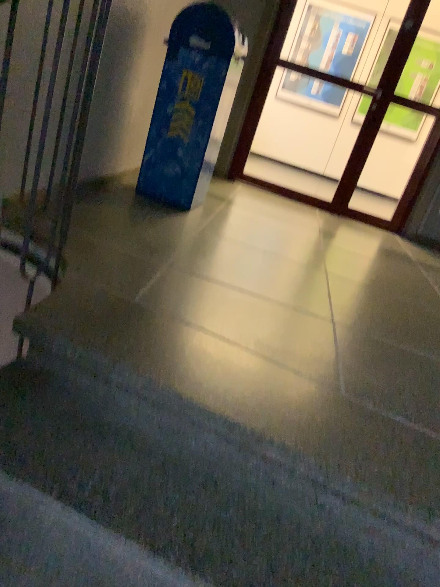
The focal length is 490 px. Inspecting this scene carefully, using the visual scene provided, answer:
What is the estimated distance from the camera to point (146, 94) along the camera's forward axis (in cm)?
320

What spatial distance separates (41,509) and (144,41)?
8.92 ft

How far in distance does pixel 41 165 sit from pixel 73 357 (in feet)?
2.50

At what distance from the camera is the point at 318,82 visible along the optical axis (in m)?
4.21

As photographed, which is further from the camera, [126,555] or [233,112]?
[233,112]

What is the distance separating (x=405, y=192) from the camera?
436 centimetres

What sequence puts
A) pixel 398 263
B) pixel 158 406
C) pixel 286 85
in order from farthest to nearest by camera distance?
pixel 286 85 → pixel 398 263 → pixel 158 406

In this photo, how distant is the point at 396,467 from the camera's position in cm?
122

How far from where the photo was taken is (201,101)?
277 centimetres

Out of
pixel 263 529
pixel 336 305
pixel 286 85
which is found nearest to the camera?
pixel 263 529

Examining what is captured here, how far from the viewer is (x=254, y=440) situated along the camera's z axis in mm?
1199

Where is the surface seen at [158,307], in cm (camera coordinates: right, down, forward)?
(-21, 7, 166)

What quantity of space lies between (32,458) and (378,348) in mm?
1319

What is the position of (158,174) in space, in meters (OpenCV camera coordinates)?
(-0.37, -0.68, 2.95)

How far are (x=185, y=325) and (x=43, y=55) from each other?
3.55 ft

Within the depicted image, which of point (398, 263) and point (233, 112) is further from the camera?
point (233, 112)

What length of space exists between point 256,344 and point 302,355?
0.16 metres

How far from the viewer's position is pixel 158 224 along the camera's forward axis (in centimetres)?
256

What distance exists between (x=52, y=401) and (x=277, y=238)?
1962 millimetres

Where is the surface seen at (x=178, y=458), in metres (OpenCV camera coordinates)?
(-0.10, 0.44, 1.25)

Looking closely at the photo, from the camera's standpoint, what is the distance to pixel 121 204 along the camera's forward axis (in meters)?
2.68

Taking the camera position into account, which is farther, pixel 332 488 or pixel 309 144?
pixel 309 144

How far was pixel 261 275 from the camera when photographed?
227cm
